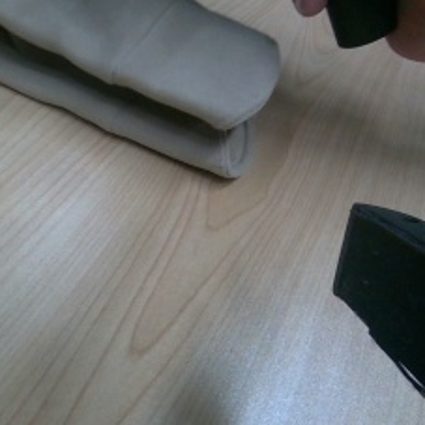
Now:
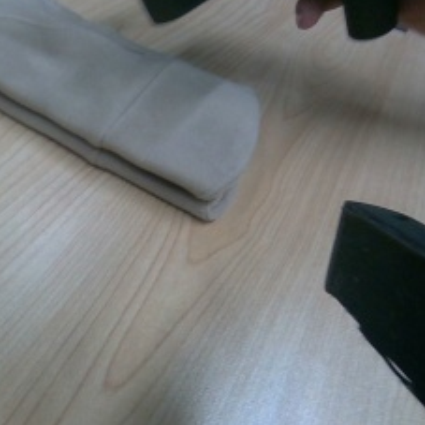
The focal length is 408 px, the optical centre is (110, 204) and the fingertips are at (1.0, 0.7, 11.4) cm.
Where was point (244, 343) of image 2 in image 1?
[268, 304]
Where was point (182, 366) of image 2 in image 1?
[206, 329]
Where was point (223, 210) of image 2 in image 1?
[241, 176]
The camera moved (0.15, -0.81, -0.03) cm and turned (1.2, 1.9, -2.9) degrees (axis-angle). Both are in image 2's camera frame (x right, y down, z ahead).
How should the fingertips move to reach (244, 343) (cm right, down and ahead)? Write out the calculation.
Same point in image 1: (268, 304)
Lens distortion: small
Corrected for the turn = (268, 304) rotated by (-1.2, -1.9, 2.9) degrees = (248, 319)
Disparity in y = 319 − 343 = -24 px
Pixels from centre = 319 − 204 = 115 px
Depth = (focal length × move down − pixels from centre × move ahead) / disparity = (408 × (-0.81) − 115 × (-0.03)) / (-24) = (-330.48 − (-3.45)) / (-24) = -327.03 / (-24) = 13.6 cm
Right of the camera = (x − centre x) × depth / focal length = (244 − 110) × 13.6 / 408 = 4.5 cm
Down from the camera = (y − centre y) × depth / focal length = (343 − 204) × 13.6 / 408 = 4.6 cm
Offset = (right, down, depth) − fingertips = (4.5, 4.6, 13.6) − (1.0, 0.7, 11.4) = (3.5, 3.9, 2.2) cm
If I closed now, would that point be between the fingertips? no
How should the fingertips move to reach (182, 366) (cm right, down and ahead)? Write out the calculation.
Same point in image 1: (206, 329)
Lens distortion: small
Corrected for the turn = (206, 329) rotated by (-1.2, -1.9, 2.9) degrees = (186, 342)
Disparity in y = 342 − 366 = -24 px
Pixels from centre = 342 − 204 = 138 px
Depth = (focal length × move down − pixels from centre × move ahead) / disparity = (408 × (-0.81) − 138 × (-0.03)) / (-24) = (-330.48 − (-4.14)) / (-24) = -326.34 / (-24) = 13.6 cm
Right of the camera = (x − centre x) × depth / focal length = (182 − 110) × 13.6 / 408 = 2.4 cm
Down from the camera = (y − centre y) × depth / focal length = (366 − 204) × 13.6 / 408 = 5.4 cm
Offset = (right, down, depth) − fingertips = (2.4, 5.4, 13.6) − (1.0, 0.7, 11.4) = (1.4, 4.7, 2.2) cm
If I closed now, would that point be between the fingertips? no
